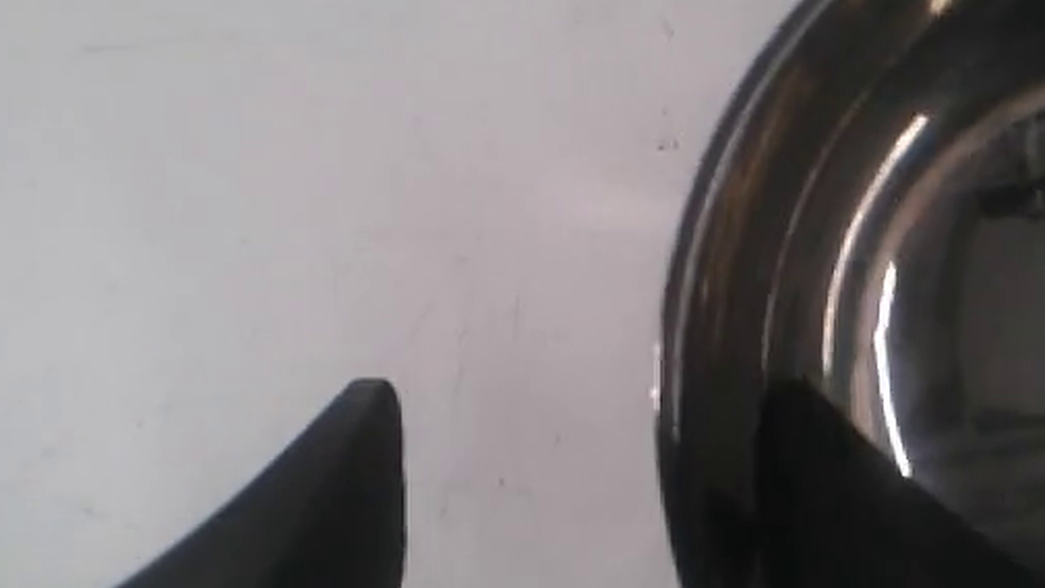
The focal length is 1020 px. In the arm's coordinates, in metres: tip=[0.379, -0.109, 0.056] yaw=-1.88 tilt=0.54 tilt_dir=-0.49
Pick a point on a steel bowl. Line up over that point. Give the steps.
Steel bowl: at (986, 251)
Going straight down, the gripper lands at: (546, 428)
Gap right in the picture: about 0.056 m
Gap up in the picture: about 0.026 m
Picture right, in the arm's axes = (cos(yaw), sin(yaw)) = (cos(-1.88), sin(-1.88)) = (-0.304, -0.953)
Picture up, in the arm's axes = (-sin(yaw), cos(yaw)) = (0.953, -0.304)
Move = gap right * picture right + gap up * picture up = 0.056 * (-0.304, -0.953) + 0.026 * (0.953, -0.304) = (0.008, -0.061) m
Target = tip + move = (0.379, -0.109) + (0.008, -0.061) = (0.387, -0.170) m
Length of the move = sqrt(0.008^2 + (-0.061)^2) = 0.062 m
Lined up to begin with (within 0.02 m)? 0.062 >= 0.02, so no
